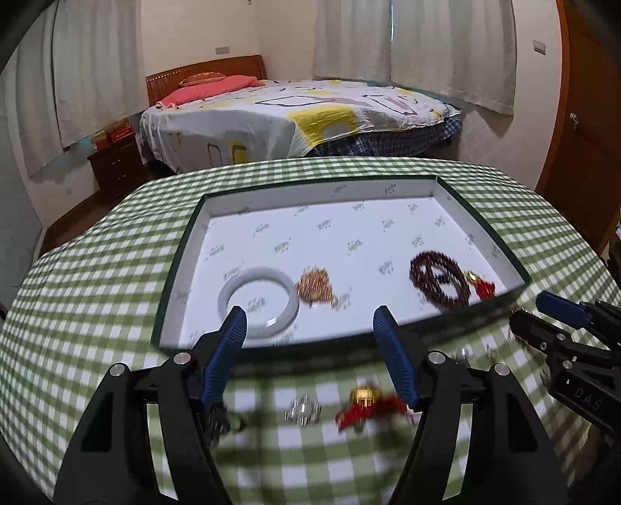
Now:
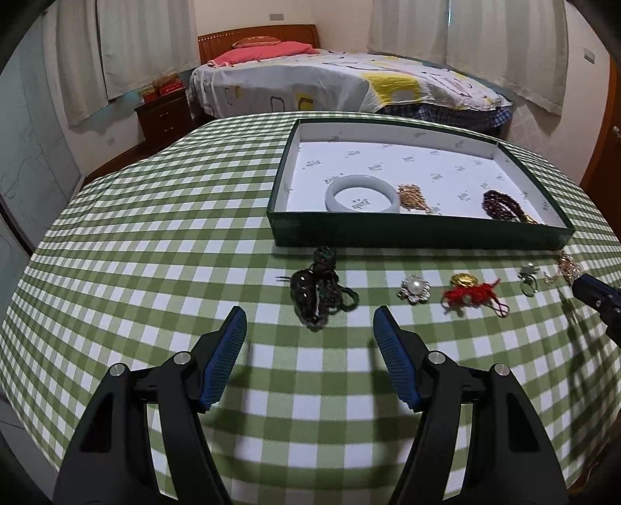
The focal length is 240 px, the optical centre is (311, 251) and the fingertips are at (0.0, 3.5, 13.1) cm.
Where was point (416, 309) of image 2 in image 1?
[305, 432]
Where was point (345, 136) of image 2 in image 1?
[255, 206]
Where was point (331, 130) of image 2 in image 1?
[239, 202]
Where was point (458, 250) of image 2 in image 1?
[365, 351]
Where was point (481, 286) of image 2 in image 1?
[385, 400]
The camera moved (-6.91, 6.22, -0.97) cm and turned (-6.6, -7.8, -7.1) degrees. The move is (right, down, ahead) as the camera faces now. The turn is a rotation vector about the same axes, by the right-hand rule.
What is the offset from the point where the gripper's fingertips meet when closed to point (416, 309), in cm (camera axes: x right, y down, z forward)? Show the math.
In image 1: (305, 432)
Lens distortion: too large to triangulate
Estimated depth ≈ 14.5 cm
Right of the camera ≈ 7.0 cm
Down from the camera ≈ 3.9 cm
From the fingertips = (right, down, depth) - fingertips = (7.0, 3.9, 14.5) - (0.0, 3.5, 13.1) = (7.0, 0.4, 1.4) cm
Between the fingers? no
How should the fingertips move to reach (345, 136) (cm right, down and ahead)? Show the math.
In image 1: (255, 206)
Lens distortion: too large to triangulate
Estimated depth ≈ 30.9 cm
Right of the camera ≈ 4.8 cm
Down from the camera ≈ -16.1 cm
From the fingertips = (right, down, depth) - fingertips = (4.8, -16.1, 30.9) - (0.0, 3.5, 13.1) = (4.8, -19.6, 17.8) cm
Between the fingers? no
